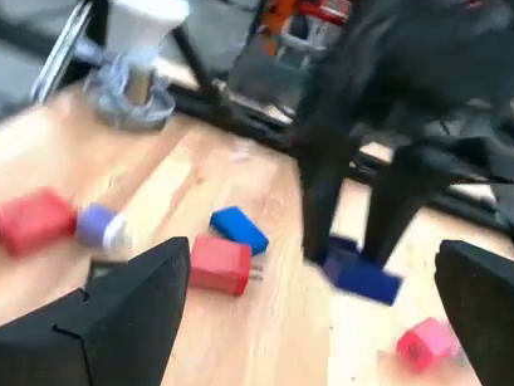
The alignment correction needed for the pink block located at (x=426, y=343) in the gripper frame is 126mm to the right and 204mm down.
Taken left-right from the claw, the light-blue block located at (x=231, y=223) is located 54mm to the left.
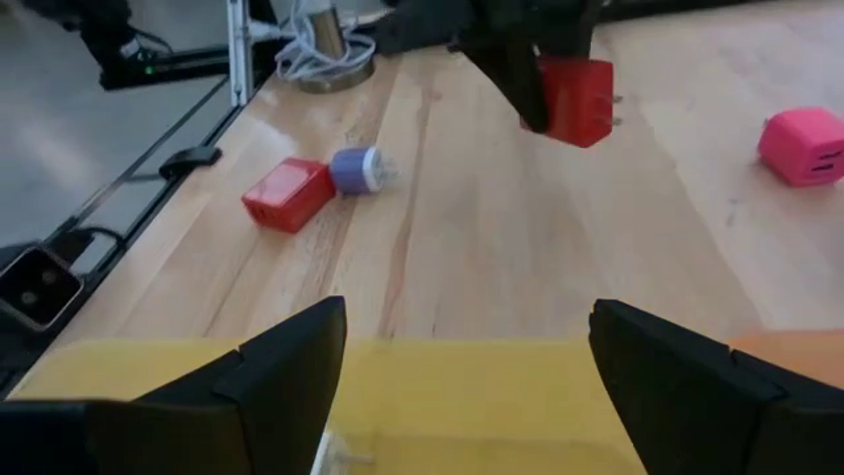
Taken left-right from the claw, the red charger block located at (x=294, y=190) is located 106mm to the left.
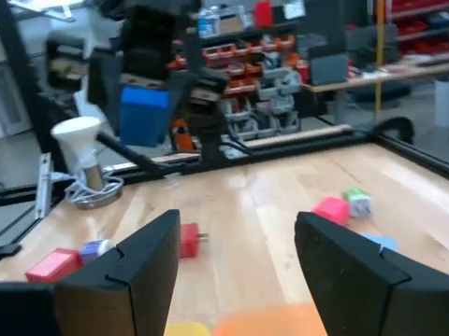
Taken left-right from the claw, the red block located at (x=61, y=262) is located 201mm to the left.
